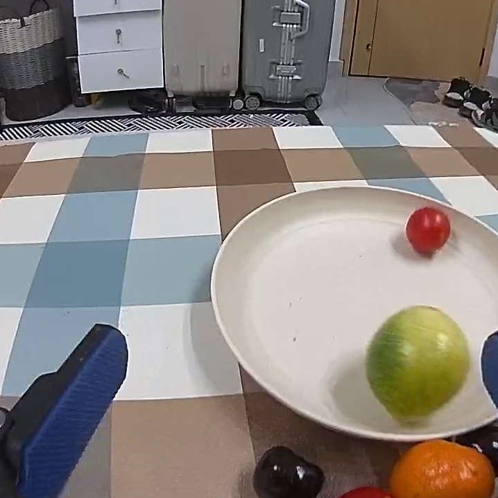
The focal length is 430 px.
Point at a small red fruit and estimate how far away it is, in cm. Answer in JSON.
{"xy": [428, 225], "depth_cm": 28.7}
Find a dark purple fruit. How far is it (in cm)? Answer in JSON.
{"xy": [286, 482], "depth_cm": 14.0}
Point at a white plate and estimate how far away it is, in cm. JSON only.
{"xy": [313, 269], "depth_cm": 27.2}
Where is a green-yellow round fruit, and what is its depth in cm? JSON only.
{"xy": [417, 357], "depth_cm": 16.3}
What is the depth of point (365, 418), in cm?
18.3
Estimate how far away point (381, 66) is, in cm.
224.5
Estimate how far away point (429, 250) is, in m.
0.290
